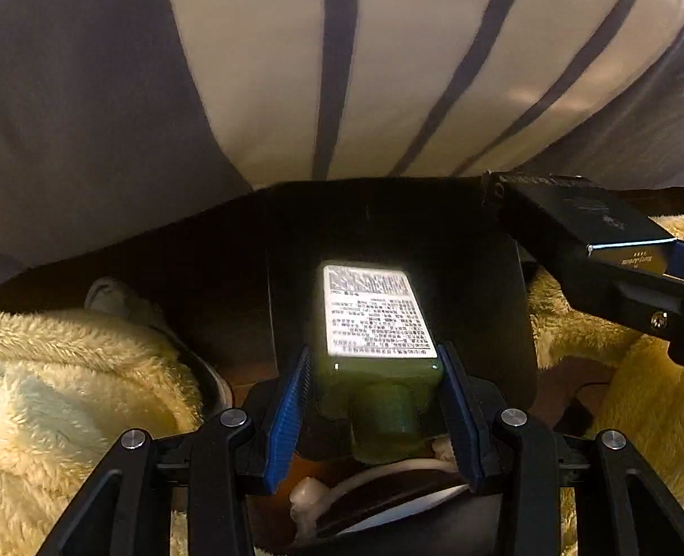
depth reading for the spot at pixel (203,89) - 4 inches.
camera-nearest of the spot at pixel (453,269) and the spot at pixel (438,375) - The spot at pixel (438,375).
point-to-point distance the spot at pixel (203,89)–the spot at pixel (438,375) - 5 inches.
